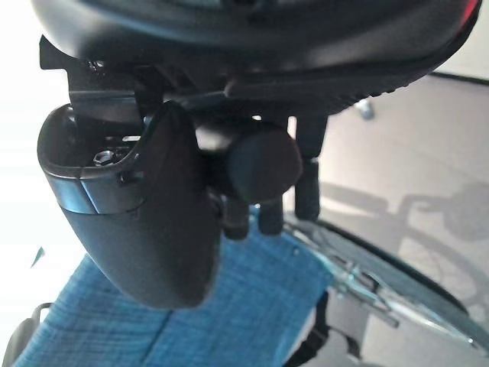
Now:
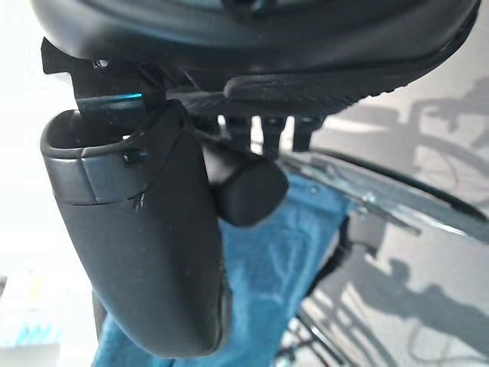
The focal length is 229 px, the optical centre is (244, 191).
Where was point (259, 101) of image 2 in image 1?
on the gripper
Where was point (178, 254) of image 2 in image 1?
on the gripper
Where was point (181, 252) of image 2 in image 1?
on the gripper
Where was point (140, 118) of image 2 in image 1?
on the gripper
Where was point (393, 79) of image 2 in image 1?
on the gripper
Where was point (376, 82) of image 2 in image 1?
on the gripper
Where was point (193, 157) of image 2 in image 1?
on the gripper
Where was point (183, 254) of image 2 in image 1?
on the gripper
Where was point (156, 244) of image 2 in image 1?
on the gripper
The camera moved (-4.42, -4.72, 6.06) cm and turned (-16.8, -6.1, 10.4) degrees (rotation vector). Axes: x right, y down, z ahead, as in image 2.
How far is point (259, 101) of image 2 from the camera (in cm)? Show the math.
In image 1: it moves with the camera, so can't triangulate
Depth ~ 7.4 cm
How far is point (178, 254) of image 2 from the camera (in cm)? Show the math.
In image 1: it moves with the camera, so can't triangulate
Depth ~ 7.3 cm
